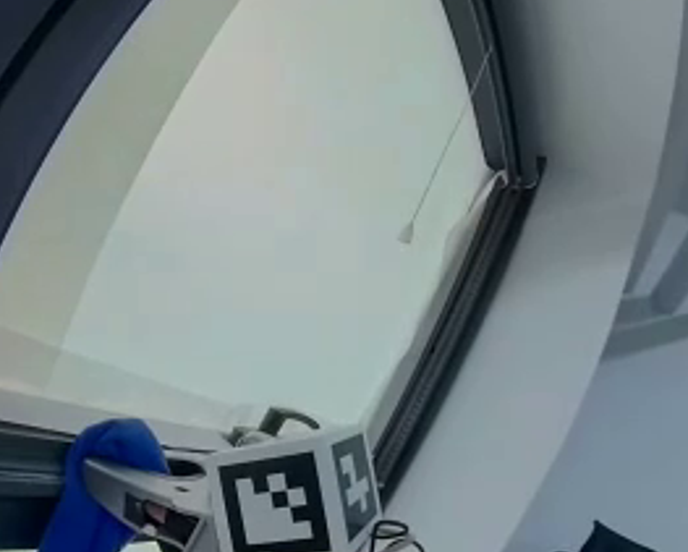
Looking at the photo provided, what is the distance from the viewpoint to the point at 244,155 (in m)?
0.378

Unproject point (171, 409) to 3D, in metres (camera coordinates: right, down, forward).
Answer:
(-0.182, 0.139, 0.374)

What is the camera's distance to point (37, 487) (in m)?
0.191

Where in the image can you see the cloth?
(79, 519)

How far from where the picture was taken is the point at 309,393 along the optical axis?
0.587 metres

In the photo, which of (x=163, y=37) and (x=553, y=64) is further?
(x=553, y=64)

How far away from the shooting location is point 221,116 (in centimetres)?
34.4

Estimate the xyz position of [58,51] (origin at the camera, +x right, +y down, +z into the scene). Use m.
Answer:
(-0.135, -0.121, 0.160)

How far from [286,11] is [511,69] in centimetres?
46.6

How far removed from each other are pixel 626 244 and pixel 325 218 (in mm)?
724

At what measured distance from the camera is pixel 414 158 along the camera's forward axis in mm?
642

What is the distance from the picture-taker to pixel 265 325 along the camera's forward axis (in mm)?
463

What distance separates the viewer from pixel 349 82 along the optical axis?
18.60 inches

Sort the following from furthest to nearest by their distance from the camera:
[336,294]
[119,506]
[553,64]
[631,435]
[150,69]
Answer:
[631,435]
[553,64]
[336,294]
[150,69]
[119,506]

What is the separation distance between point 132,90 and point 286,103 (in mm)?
170

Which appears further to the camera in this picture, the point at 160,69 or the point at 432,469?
the point at 432,469

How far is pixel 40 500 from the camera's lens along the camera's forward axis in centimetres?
19.4

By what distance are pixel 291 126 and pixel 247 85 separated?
0.234ft
